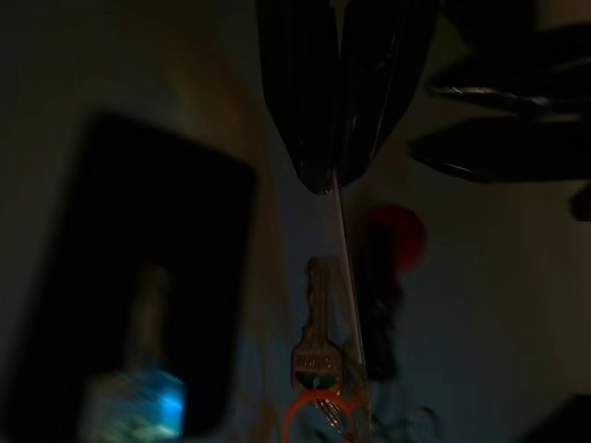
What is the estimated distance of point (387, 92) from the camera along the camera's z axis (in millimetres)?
71

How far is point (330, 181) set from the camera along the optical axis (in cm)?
9.1
